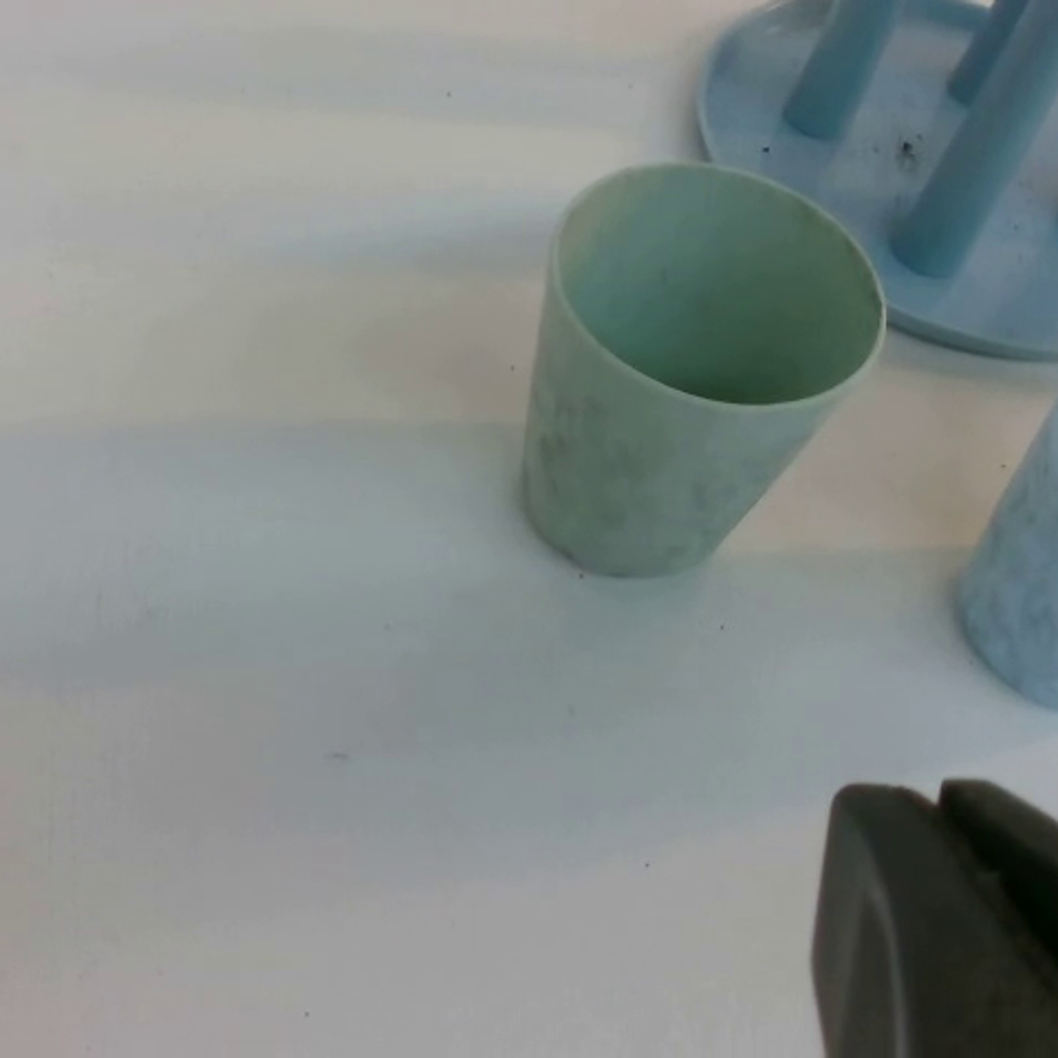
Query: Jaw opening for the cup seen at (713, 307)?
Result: It's about 2.8 inches across.
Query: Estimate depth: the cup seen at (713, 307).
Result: 14.2 inches, roughly.
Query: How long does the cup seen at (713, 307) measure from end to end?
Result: Roughly 4.1 inches.
